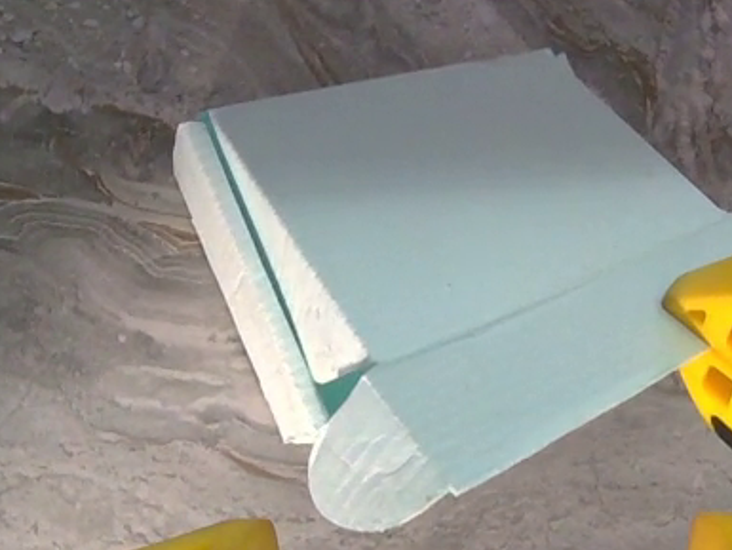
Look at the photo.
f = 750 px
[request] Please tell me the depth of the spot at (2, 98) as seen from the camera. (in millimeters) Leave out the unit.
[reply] 256
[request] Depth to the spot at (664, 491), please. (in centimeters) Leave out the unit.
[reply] 30.3
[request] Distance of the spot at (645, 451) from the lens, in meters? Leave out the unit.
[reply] 0.306
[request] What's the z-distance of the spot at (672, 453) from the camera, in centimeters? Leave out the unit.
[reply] 31.0
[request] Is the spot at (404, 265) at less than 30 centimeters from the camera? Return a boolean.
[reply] True
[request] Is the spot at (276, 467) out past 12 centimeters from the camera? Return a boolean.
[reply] True
